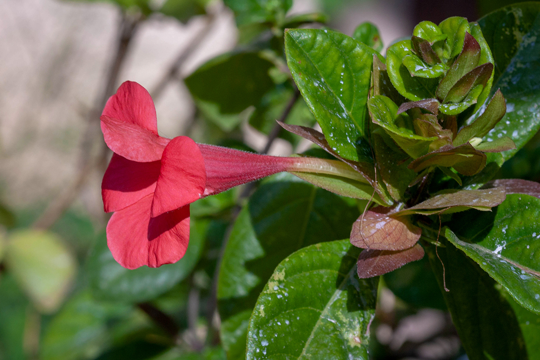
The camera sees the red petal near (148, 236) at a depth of 12.0 cm.
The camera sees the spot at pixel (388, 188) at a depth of 12.3 cm.
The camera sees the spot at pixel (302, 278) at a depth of 12.8 cm.
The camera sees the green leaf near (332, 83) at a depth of 12.8 cm.
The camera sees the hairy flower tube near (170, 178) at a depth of 11.3 cm.
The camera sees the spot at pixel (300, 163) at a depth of 12.3 cm.
